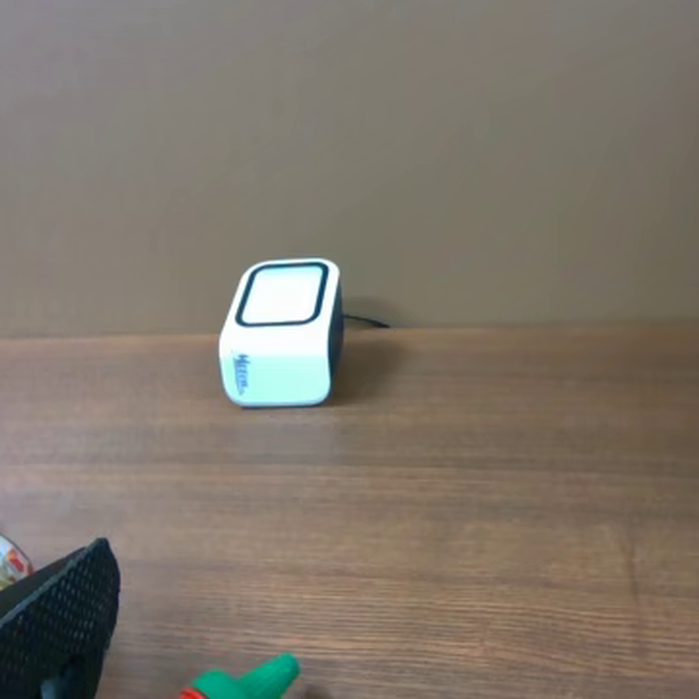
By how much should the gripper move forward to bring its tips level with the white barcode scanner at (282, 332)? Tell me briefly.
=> I'd say 38.6 cm.
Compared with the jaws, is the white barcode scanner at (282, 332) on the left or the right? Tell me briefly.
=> left
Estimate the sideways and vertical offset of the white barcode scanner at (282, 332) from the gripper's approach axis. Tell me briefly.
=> Move 11.3 cm left and 12.6 cm down.
